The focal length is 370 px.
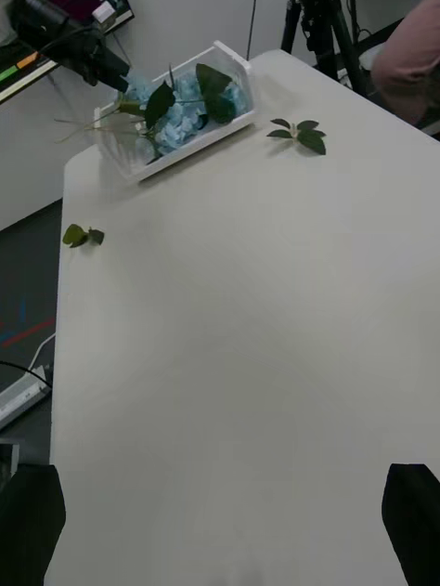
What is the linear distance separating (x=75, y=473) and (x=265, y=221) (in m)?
0.47

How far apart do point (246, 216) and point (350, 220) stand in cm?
18.0

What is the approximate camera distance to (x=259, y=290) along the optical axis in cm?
53.9

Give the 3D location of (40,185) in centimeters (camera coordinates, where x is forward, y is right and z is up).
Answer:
(264.4, -131.7, 79.1)

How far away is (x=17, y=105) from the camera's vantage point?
2241mm

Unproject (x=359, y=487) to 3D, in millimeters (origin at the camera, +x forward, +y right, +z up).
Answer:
(347, 134, -186)

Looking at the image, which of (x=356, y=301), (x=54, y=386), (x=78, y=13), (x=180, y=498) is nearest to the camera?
(x=180, y=498)

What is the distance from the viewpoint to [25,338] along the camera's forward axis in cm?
196.9

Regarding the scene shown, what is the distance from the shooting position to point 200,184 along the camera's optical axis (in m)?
0.77

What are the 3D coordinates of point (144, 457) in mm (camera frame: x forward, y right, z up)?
(444, -93, -202)

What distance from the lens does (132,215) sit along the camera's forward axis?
0.79m

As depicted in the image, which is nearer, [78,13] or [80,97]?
[78,13]

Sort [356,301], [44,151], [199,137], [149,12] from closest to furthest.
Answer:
[356,301] < [199,137] < [149,12] < [44,151]

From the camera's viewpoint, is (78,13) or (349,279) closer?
(349,279)

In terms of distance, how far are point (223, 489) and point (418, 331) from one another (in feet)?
0.92

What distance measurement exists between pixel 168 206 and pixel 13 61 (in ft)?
5.52

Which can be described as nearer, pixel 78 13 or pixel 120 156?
pixel 120 156

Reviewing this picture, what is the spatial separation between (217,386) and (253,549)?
0.18m

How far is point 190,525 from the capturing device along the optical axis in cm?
37.9

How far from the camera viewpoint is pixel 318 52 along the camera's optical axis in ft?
3.68

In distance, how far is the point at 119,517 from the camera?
40.9cm

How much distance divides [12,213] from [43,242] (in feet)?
1.52

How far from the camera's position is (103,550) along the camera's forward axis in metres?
0.39
